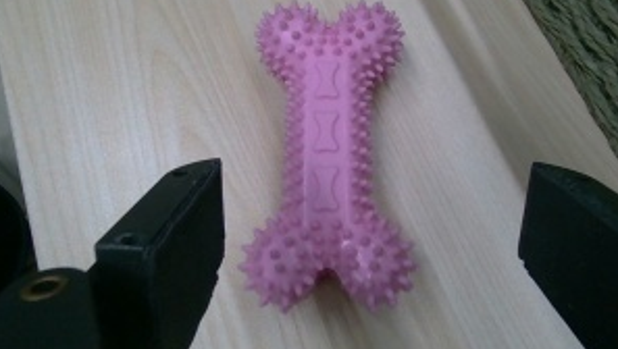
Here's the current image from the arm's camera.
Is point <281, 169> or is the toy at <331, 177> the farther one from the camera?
point <281, 169>
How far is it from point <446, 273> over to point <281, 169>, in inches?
3
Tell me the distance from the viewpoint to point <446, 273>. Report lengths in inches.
7
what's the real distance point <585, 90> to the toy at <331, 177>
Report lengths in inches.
5
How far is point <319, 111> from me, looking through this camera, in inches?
6
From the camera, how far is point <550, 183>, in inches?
3
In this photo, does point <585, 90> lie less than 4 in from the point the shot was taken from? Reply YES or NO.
NO
